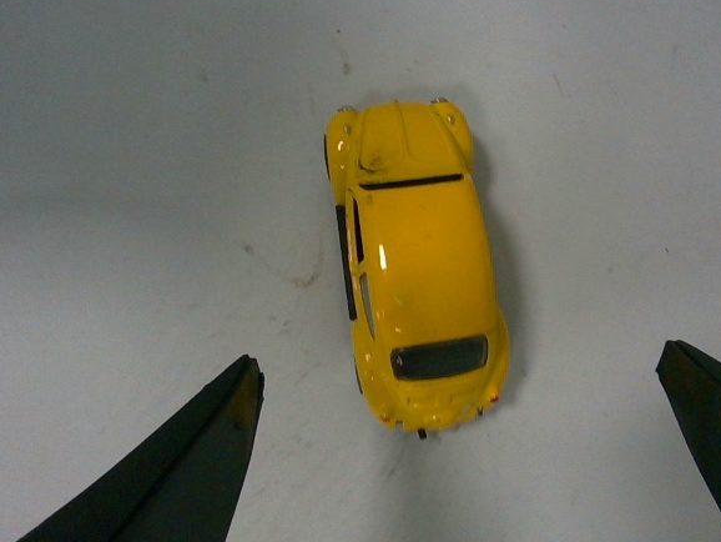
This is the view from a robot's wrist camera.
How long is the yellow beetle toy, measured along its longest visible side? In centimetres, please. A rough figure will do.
Roughly 10 centimetres.

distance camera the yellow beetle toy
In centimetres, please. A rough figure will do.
Roughly 13 centimetres.

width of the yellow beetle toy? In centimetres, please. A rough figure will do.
Roughly 4 centimetres.

